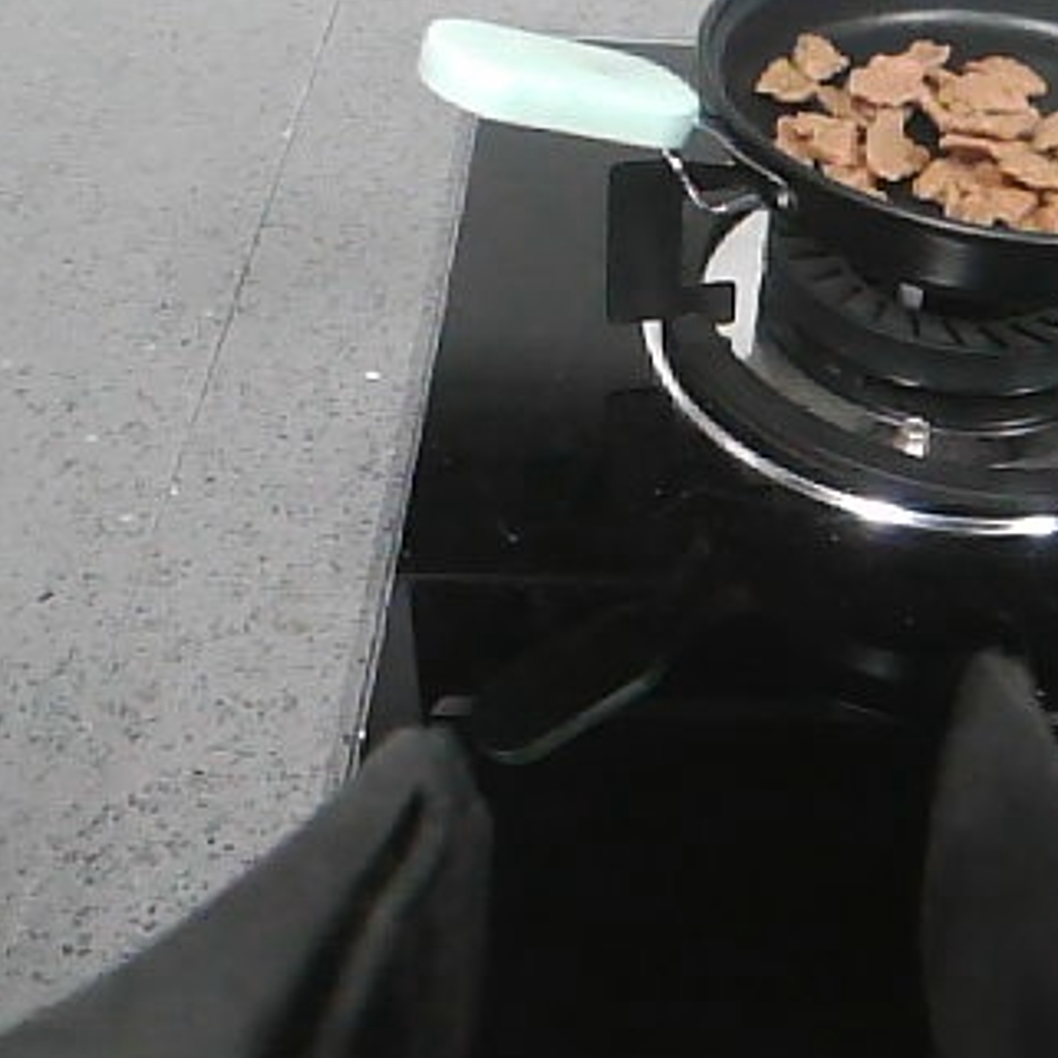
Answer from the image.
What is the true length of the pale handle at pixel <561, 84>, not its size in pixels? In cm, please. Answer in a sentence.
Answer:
The real-world length of the pale handle at pixel <561, 84> comes to approximately 6.1 cm.
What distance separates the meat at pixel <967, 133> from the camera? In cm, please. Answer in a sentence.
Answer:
The meat at pixel <967, 133> appears at a camera distance of 42.2 cm.
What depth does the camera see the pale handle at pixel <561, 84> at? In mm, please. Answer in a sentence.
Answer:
From the viewpoint of this photo, the pale handle at pixel <561, 84> is 343 mm away.
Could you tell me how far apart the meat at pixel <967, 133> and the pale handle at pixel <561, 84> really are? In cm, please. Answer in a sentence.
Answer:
The actual distance between the meat at pixel <967, 133> and the pale handle at pixel <561, 84> is close to 12.6 cm.
